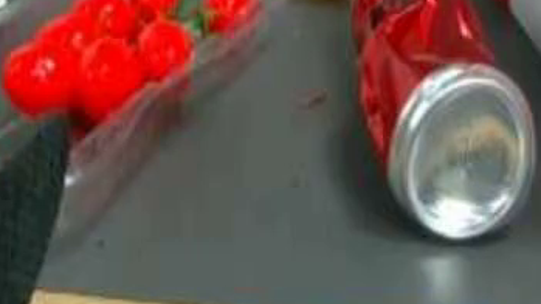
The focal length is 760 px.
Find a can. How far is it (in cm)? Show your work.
Pixel: (450, 126)
Opposite edges: (365, 119), (496, 68)
Size in pixels = sqrt((496 - 365)**2 + (119 - 68)**2) = 141 px
Physical size ~ 5.5 cm
Distance from the camera = focal length * physical size / size in pixels = 760 * 5.5 / 141 = 29.6 cm
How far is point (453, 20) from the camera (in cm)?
33.5
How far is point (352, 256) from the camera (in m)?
0.279
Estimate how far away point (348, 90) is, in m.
0.379
